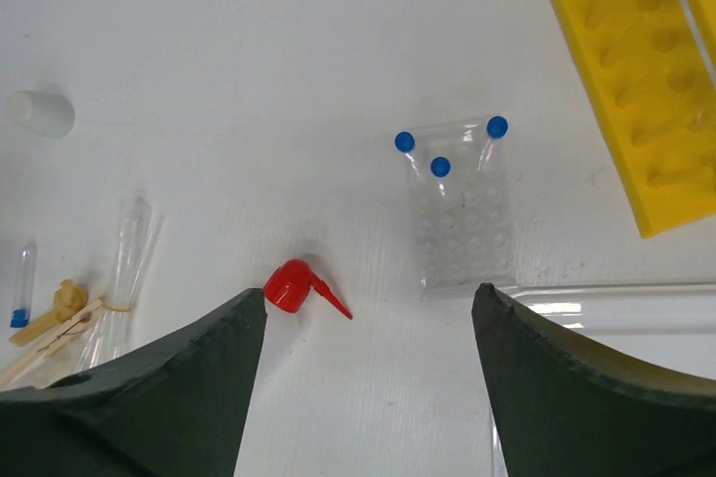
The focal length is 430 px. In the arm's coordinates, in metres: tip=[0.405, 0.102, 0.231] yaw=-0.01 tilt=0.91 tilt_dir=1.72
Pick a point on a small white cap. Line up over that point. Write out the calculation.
Small white cap: pixel (40, 111)
Going straight down, the gripper lands at: (423, 266)
Error right in the image ≈ -0.352 m
Error up in the image ≈ 0.143 m
Image right, in the arm's axes = (cos(yaw), sin(yaw)) = (cos(-0.01), sin(-0.01)) = (1.000, -0.010)
Image up, in the arm's axes = (-sin(yaw), cos(yaw)) = (0.010, 1.000)
Move = error right * image right + error up * image up = -0.352 * (1.000, -0.010) + 0.143 * (0.010, 1.000) = (-0.351, 0.147) m
Target = tip + move = (0.405, 0.102) + (-0.351, 0.147) = (0.054, 0.249) m
Length of the move = sqrt((-0.351)^2 + 0.147^2) = 0.381 m
Already lined up (within 0.02 m)? 0.381 >= 0.02, so no
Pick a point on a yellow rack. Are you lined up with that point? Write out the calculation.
Yellow rack: pixel (676, 109)
Going straight down, the gripper lands at: (423, 266)
Error right in the image ≈ 0.186 m
Error up in the image ≈ 0.115 m
Image right, in the arm's axes = (cos(yaw), sin(yaw)) = (cos(-0.01), sin(-0.01)) = (1.000, -0.010)
Image up, in the arm's axes = (-sin(yaw), cos(yaw)) = (0.010, 1.000)
Move = error right * image right + error up * image up = 0.186 * (1.000, -0.010) + 0.115 * (0.010, 1.000) = (0.187, 0.113) m
Target = tip + move = (0.405, 0.102) + (0.187, 0.113) = (0.592, 0.215) m
Length of the move = sqrt(0.187^2 + 0.113^2) = 0.218 m
Lined up (within 0.02 m)? 0.218 >= 0.02, so no
